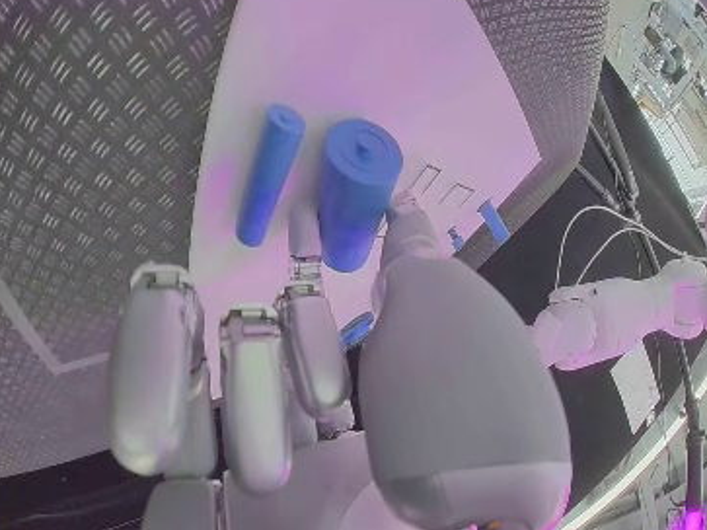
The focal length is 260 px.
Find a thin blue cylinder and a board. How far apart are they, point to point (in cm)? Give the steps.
Thin blue cylinder: at (269, 174), depth: about 8.7 cm
Board: at (388, 10), depth: about 7.7 cm
Difference in the image plane: about 6.5 cm
Depth difference = 8.7 - 7.7 = 1.0 cm
Total distance = sqrt(difference in the image plane^2 + depth difference^2) = sqrt(6.5^2 + 1.0^2) = 6.6 cm
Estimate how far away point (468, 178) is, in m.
0.216
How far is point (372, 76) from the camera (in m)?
0.097
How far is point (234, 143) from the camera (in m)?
0.087
